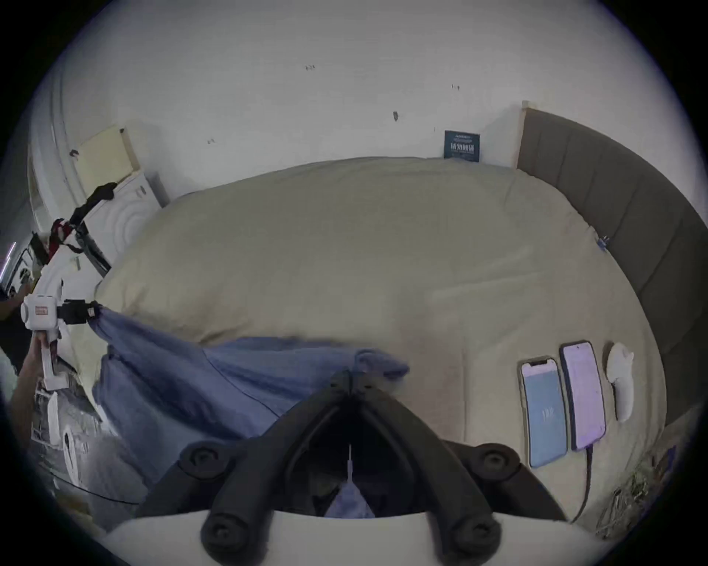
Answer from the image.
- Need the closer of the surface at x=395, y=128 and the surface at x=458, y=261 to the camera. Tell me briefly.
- The surface at x=458, y=261.
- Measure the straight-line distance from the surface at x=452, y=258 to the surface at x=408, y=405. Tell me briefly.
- Roughly 9.7 in in a straight line.
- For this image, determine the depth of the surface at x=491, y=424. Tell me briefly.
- The surface at x=491, y=424 sits about 6.7 in away.
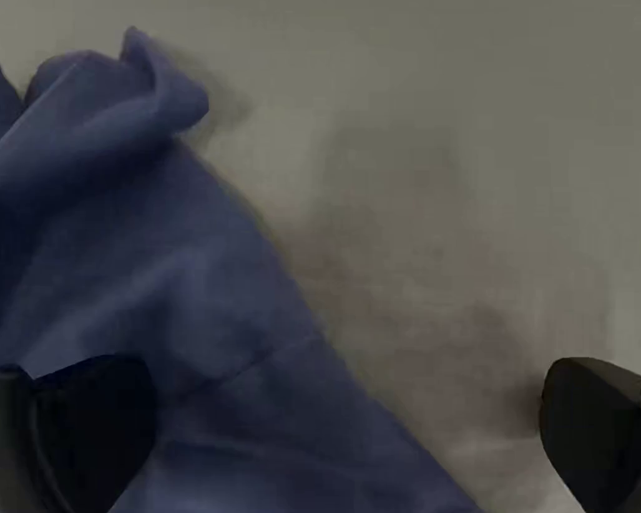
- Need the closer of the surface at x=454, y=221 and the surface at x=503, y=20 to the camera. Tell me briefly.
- The surface at x=454, y=221.
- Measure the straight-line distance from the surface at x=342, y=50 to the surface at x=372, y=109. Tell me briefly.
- Roughly 1.3 in in a straight line.
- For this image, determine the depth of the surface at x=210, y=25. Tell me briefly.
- The surface at x=210, y=25 sits about 5.4 in away.
